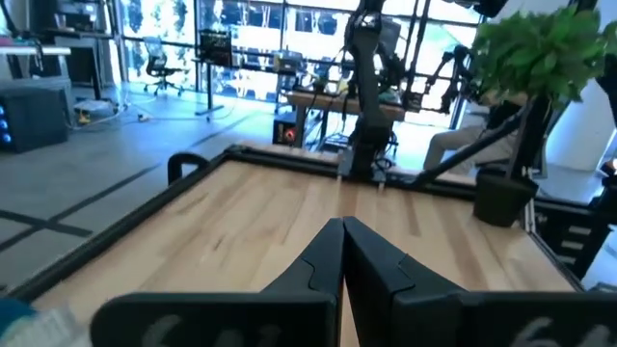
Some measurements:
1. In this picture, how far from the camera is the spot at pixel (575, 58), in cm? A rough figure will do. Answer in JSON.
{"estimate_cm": 52}
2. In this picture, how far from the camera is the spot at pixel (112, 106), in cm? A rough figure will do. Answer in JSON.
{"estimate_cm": 398}
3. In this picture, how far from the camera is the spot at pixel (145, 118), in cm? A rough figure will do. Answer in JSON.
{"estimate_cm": 404}
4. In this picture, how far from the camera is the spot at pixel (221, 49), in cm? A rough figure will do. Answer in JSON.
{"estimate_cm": 436}
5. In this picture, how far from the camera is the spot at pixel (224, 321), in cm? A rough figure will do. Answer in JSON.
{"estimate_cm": 4}
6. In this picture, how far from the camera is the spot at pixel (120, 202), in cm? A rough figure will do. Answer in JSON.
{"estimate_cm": 218}
